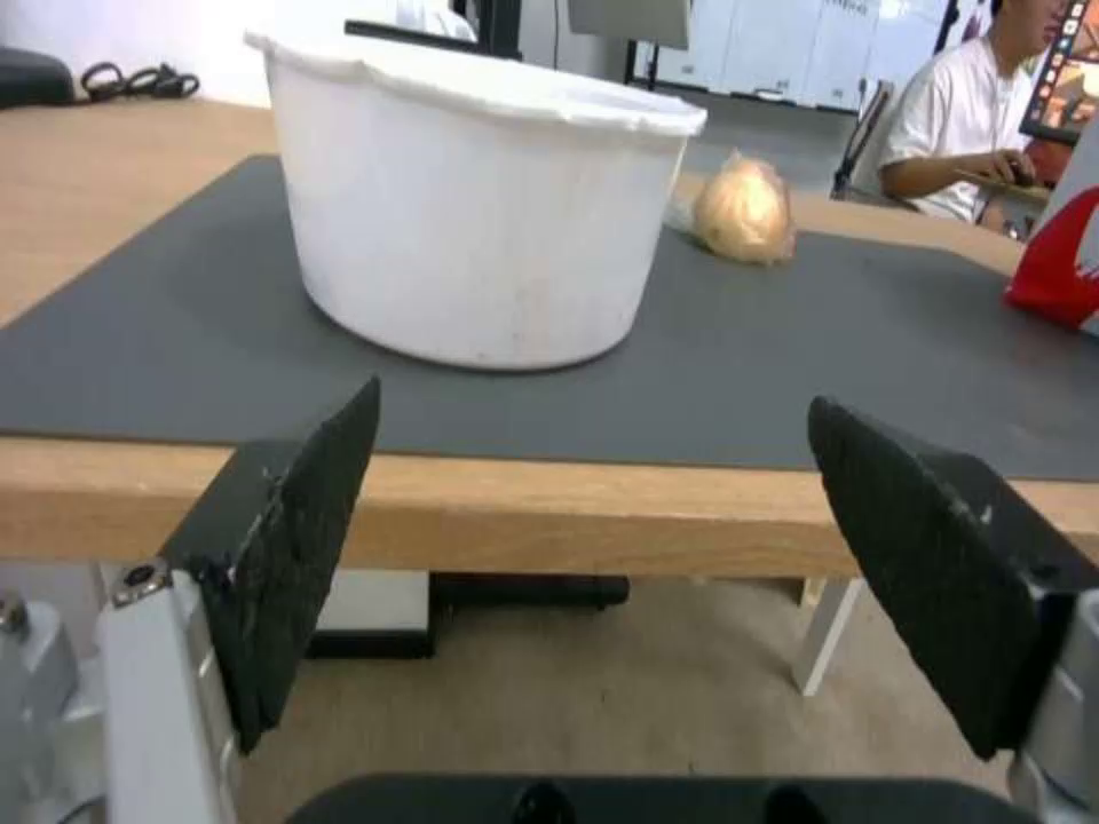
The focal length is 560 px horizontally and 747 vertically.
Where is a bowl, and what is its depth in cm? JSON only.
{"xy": [469, 218], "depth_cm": 23.5}
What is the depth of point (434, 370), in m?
0.272
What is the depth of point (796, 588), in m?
1.430
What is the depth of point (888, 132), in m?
1.983
